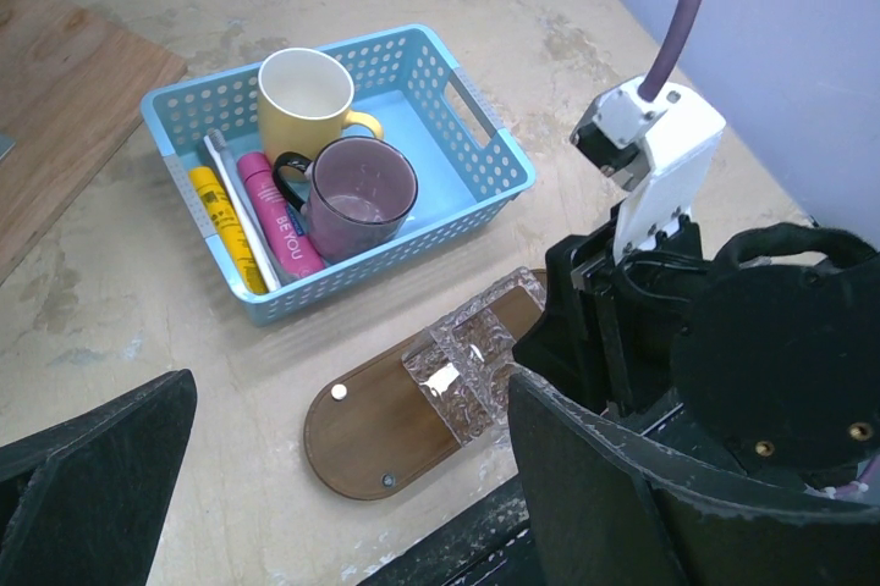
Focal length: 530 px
> Find the left/right offset of the white toothbrush at (215, 139) relative to the tips of the gripper.
[A] 141 mm to the right [B] 141 mm to the left
B
> fingers to the yellow mug at (306, 86) how far
[A] 65 mm [B] 118 mm [C] 213 mm [D] 384 mm
D
> Is the gap between the fingertips and the purple mug at (356, 195) smaller than 210 mm?
[A] No [B] Yes
A
